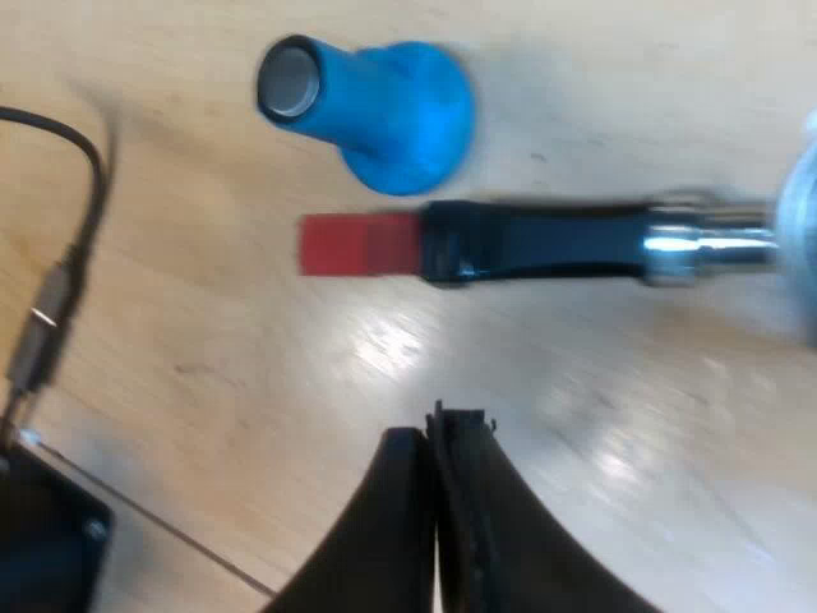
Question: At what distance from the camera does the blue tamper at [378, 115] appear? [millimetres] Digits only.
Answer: 243

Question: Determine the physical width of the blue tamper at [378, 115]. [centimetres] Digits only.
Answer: 4.3

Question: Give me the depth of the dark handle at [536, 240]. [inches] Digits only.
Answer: 9.3

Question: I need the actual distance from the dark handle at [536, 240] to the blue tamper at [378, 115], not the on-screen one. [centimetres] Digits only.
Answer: 6.3

